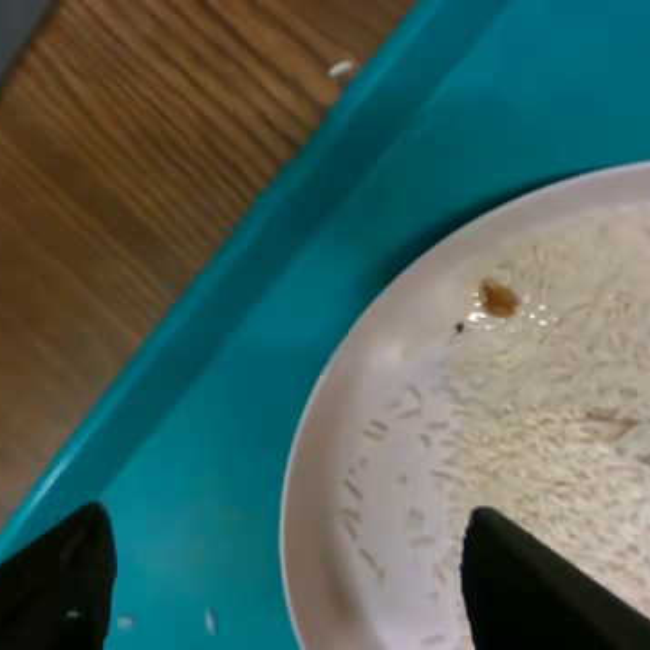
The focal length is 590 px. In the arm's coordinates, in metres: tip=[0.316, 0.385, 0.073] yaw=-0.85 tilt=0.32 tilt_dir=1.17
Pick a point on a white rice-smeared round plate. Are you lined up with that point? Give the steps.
White rice-smeared round plate: pixel (616, 416)
Where the gripper would land: (321, 414)
Error right in the picture ≈ 0.076 m
Error up in the picture ≈ 0.004 m
Picture right, in the arm's axes = (cos(yaw), sin(yaw)) = (cos(-0.85), sin(-0.85)) = (0.660, -0.751)
Picture up, in the arm's axes = (-sin(yaw), cos(yaw)) = (0.751, 0.660)
Move = error right × picture right + error up × picture up = 0.076 × (0.660, -0.751) + 0.004 × (0.751, 0.660) = (0.053, -0.054) m
New position = tip + move = (0.316, 0.385) + (0.053, -0.054) = (0.369, 0.331) m
Length of the move = √(0.053² + (-0.054)²) = 0.076 m
Lined up (within 0.02 m)? 0.076 ≥ 0.02, so no
